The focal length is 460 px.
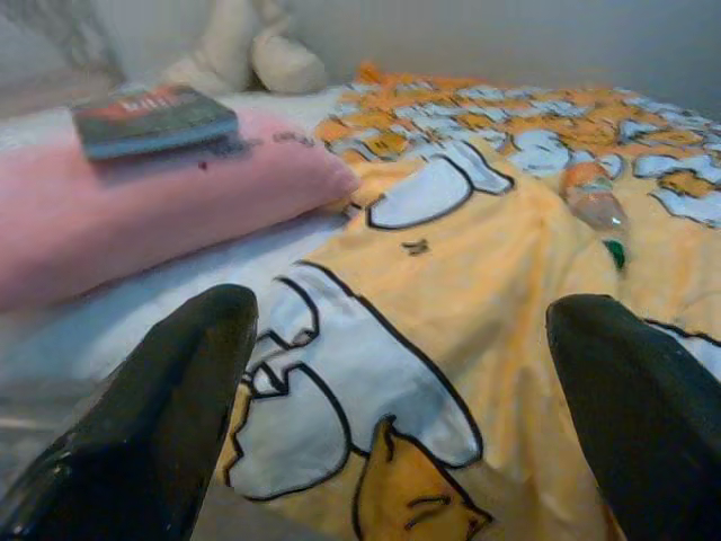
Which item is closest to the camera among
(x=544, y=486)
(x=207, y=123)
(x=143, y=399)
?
(x=143, y=399)

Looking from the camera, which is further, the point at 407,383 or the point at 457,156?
the point at 457,156

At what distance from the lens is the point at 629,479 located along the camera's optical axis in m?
0.073

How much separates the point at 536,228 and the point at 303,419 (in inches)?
9.88

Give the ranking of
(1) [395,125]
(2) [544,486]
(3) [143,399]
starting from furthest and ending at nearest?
(1) [395,125] > (2) [544,486] > (3) [143,399]

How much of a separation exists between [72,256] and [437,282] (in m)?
0.303

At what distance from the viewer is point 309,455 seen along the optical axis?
1.082 ft

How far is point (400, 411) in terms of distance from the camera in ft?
1.158

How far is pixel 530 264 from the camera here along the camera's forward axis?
37.2cm

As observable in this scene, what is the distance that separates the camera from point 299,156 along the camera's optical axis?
1.540 feet

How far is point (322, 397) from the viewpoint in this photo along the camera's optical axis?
0.339 meters

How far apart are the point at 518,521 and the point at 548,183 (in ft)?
1.332

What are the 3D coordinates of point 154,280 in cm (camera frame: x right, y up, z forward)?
(-19.7, -1.0, 43.4)

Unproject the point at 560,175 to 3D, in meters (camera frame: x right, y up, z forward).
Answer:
(0.265, 0.126, 0.610)

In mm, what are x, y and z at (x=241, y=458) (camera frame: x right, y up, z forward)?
(-86, -134, 324)

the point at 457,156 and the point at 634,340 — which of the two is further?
the point at 457,156

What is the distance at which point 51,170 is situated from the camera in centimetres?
42.0

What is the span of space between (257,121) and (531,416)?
39.9cm

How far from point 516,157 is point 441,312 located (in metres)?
0.451

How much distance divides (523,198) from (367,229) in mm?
151

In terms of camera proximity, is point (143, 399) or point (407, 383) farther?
point (407, 383)

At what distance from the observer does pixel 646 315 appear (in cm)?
37.2

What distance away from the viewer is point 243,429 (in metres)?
0.328
